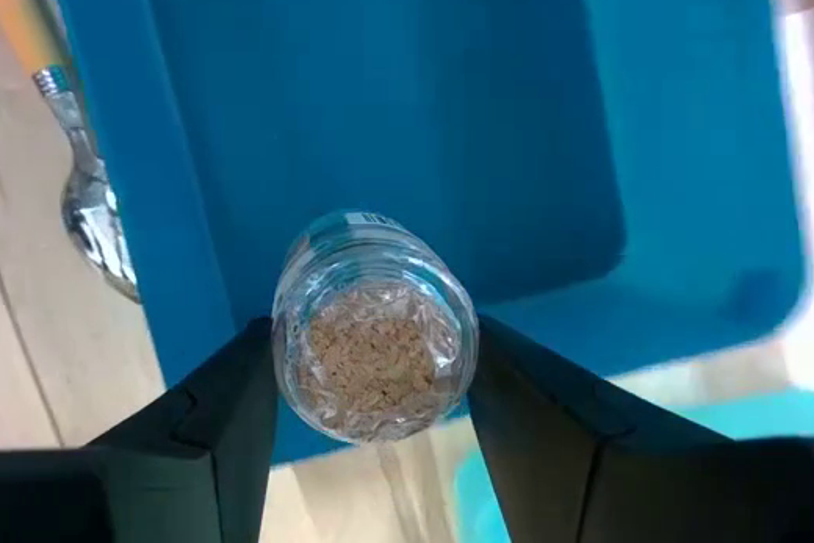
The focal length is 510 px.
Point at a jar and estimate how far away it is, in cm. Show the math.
Position in the image: (374, 321)
Opposite edges: (273, 327), (476, 327)
Size in the image = 476 - 273 = 203 px
Real size ~ 3.6 cm
Depth = focal length * real size / size in the image = 510 * 3.6 / 203 = 9.0 cm
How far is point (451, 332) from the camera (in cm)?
8.7
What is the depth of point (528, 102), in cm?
20.0
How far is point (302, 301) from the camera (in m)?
0.089
